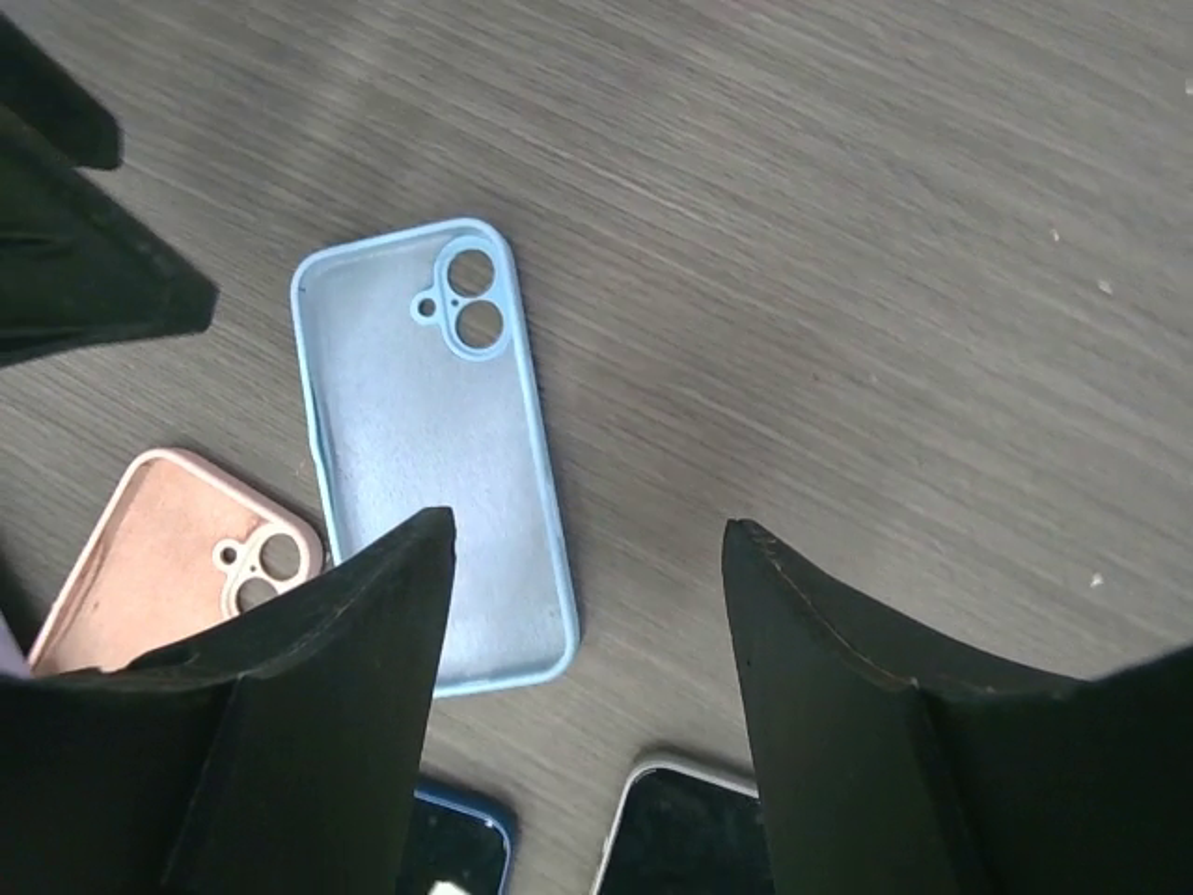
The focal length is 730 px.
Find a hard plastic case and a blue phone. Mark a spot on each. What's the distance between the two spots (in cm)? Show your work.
Hard plastic case: at (420, 418), depth ~ 24.6 cm
Blue phone: at (461, 830), depth ~ 23.6 cm
Gap in the image plane ~ 13.5 cm
Depth gap = 24.6 - 23.6 = 1.0 cm
Straight-line distance = sqrt(gap in the image plane**2 + depth gap**2) = sqrt(13.5**2 + 1.0**2) = 13.5 cm
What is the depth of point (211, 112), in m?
0.253
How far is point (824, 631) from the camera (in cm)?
8.7
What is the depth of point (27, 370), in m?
0.261
